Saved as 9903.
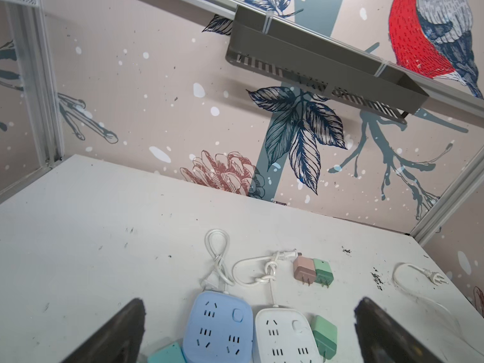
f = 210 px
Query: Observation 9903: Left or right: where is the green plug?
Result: right
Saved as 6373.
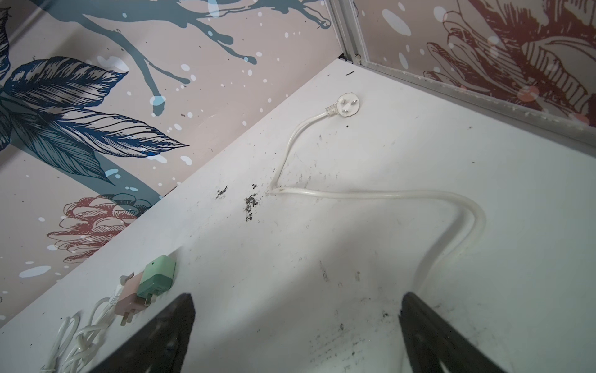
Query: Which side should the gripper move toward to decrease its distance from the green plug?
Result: left
